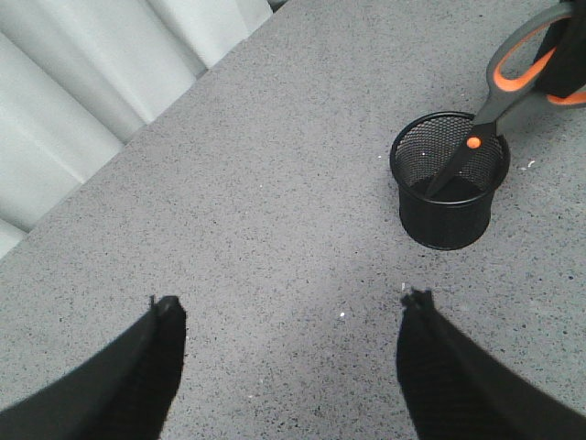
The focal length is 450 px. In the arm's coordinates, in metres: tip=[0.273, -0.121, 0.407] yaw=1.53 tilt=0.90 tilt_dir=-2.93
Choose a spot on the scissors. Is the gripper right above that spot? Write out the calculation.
Scissors: at (514, 98)
Spot straight below the gripper: (385, 415)
Error right in the picture ≈ 0.112 m
Error up in the picture ≈ 0.188 m
Picture right, in the arm's axes = (cos(yaw), sin(yaw)) = (cos(1.53), sin(1.53)) = (0.041, 0.999)
Picture up, in the arm's axes = (-sin(yaw), cos(yaw)) = (-0.999, 0.041)
Move = error right · picture right + error up · picture up = 0.112 · (0.041, 0.999) + 0.188 · (-0.999, 0.041) = (-0.183, 0.120) m
Goal = tip + move = (0.273, -0.121) + (-0.183, 0.120) = (0.090, -0.001) m
Distance to move = √((-0.183)² + 0.120²) = 0.219 m
Lined up (within 0.02 m)? 0.219 ≥ 0.02, so no
